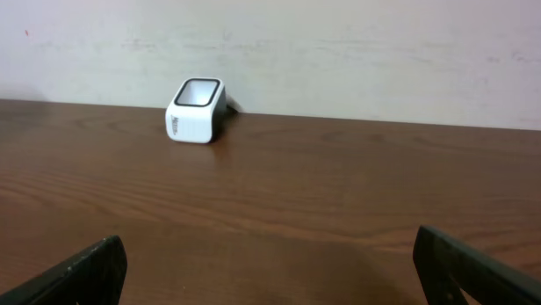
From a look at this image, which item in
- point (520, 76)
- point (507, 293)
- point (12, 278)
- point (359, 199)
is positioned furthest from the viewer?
point (520, 76)

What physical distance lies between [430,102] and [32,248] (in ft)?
2.16

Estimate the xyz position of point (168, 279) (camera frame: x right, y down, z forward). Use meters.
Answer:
(-0.101, 0.124, 0.277)

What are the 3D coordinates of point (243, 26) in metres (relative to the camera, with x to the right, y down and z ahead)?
(-0.052, -0.244, 0.550)

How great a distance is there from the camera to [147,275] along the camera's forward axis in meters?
0.28

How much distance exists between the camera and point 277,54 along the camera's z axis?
56.4 centimetres

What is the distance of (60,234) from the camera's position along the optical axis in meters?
0.33

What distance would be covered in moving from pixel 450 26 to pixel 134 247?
0.58 metres

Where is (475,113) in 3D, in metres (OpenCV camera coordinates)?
(0.392, -0.074, 0.548)

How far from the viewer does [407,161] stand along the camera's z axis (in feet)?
1.51

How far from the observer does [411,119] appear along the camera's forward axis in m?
0.58

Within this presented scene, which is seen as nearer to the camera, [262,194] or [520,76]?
[262,194]

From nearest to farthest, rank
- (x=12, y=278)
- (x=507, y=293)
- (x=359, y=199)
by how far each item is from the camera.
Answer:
(x=507, y=293), (x=12, y=278), (x=359, y=199)

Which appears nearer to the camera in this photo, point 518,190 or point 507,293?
point 507,293

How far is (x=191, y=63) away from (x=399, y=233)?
19.92 inches

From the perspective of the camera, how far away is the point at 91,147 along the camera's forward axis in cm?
50.8

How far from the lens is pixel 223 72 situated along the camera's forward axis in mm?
602

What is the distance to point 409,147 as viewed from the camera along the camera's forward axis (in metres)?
0.50

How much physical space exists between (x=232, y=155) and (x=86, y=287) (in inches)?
16.06

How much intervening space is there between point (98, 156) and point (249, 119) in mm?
291

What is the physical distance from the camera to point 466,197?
1.248 feet

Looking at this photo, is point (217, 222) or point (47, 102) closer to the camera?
point (217, 222)

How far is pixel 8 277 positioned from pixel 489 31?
0.74m
